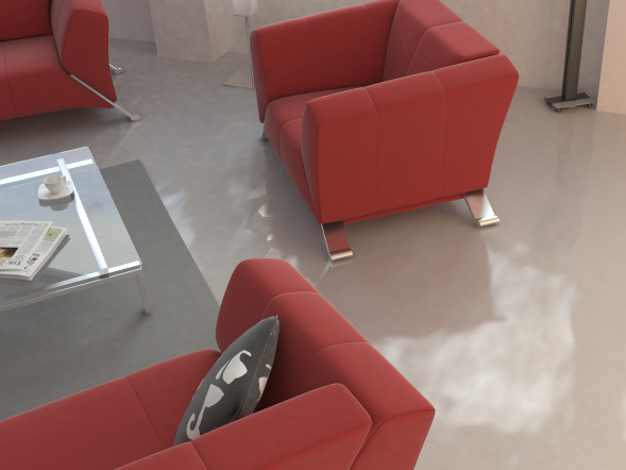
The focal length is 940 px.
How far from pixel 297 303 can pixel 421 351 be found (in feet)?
3.26

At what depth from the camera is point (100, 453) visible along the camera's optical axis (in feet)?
8.99

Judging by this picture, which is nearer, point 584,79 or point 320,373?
point 320,373

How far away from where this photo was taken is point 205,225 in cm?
447

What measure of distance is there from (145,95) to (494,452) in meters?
3.43

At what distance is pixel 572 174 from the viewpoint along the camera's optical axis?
4644 mm

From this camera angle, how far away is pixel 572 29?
5016 millimetres

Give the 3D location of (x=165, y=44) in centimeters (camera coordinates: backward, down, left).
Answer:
(-614, -121, 94)

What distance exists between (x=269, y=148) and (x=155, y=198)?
0.72 metres

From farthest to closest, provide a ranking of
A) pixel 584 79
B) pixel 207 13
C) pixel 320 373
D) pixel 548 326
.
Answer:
pixel 207 13 > pixel 584 79 > pixel 548 326 > pixel 320 373

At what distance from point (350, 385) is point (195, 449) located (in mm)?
433

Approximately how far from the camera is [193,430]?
2.51 meters

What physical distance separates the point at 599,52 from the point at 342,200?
2.02 meters

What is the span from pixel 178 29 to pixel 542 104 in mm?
2329

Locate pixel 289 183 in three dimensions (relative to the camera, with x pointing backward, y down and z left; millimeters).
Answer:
(-4750, -256, 115)

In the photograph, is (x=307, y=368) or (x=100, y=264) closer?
(x=307, y=368)

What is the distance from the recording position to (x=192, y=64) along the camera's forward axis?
239 inches

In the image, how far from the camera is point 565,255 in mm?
4075

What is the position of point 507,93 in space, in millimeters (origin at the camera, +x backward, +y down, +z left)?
(-4042, -607, -834)

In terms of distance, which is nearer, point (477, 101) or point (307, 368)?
point (307, 368)

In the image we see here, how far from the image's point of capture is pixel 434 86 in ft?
13.0

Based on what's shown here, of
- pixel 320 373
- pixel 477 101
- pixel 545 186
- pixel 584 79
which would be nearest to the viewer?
pixel 320 373

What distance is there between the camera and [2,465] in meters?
2.72
